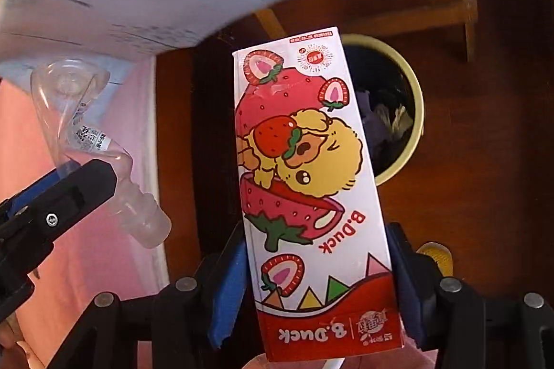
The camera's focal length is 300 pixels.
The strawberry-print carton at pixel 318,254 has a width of 2 in.
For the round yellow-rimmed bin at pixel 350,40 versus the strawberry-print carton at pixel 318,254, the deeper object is the round yellow-rimmed bin.
